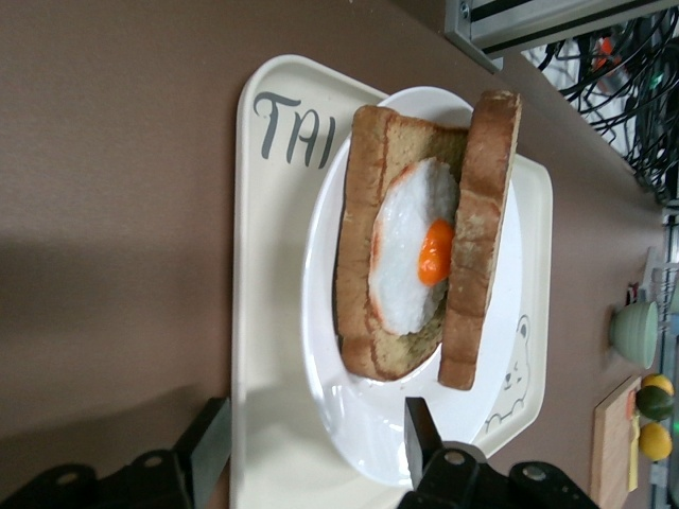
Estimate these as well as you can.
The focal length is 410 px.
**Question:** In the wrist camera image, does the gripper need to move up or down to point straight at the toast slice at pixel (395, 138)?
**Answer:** up

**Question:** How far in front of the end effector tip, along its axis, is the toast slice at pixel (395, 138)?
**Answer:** about 19 millimetres

